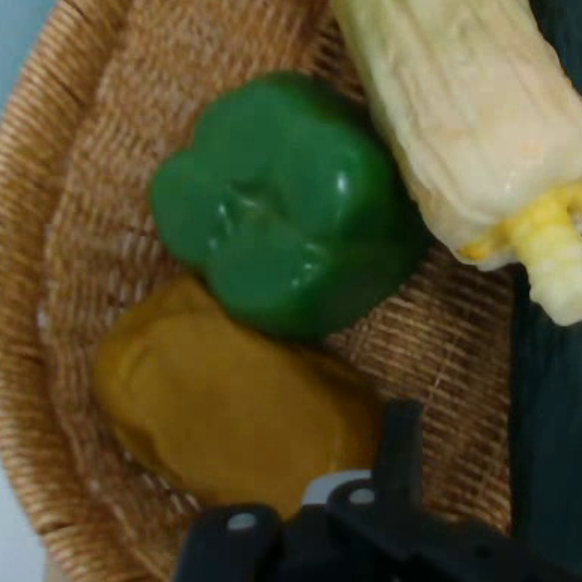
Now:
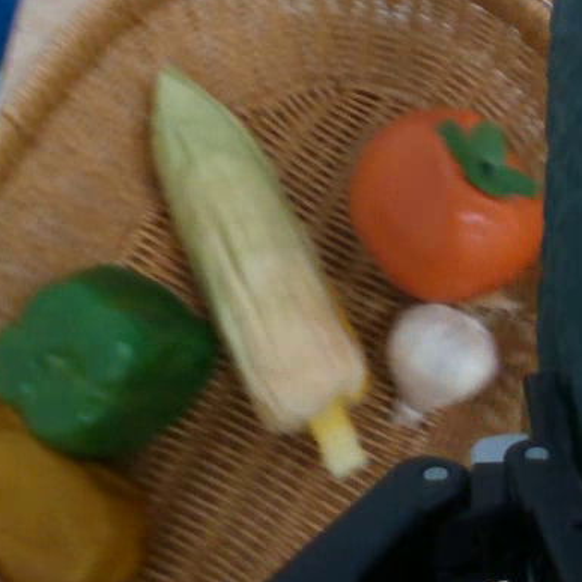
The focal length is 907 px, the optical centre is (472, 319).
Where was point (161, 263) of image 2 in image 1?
[346, 82]
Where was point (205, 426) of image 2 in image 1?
[436, 296]
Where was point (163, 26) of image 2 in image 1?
out of view
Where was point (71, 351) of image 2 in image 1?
[268, 185]
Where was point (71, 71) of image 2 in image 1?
out of view
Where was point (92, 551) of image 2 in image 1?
[323, 467]
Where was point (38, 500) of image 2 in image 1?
[243, 401]
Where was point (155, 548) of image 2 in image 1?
hidden
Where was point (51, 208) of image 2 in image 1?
[204, 5]
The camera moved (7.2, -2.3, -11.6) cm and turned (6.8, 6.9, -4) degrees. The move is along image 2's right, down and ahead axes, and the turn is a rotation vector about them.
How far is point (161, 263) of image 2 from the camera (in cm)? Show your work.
Match in image 1: (346, 82)
Lens distortion: small
With the camera's turn undone = (346, 82) rotated by (-6.8, -6.9, 4) degrees = (250, 178)
Parallax in x = 250 - 161 = 89 px
Pixels from centre = 250 - 472 = -222 px
Depth = (focal length × move right - pixels from centre × move ahead) / parallax = (907 × 7.2 - (-222) × (-11.6)) / 89 = (6530.4 - 2575.2) / 89 = 3955.2 / 89 = 44.4 cm
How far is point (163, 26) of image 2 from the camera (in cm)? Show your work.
Match in image 1: out of view, so can't triangulate
Estimated depth ≈ 42.9 cm
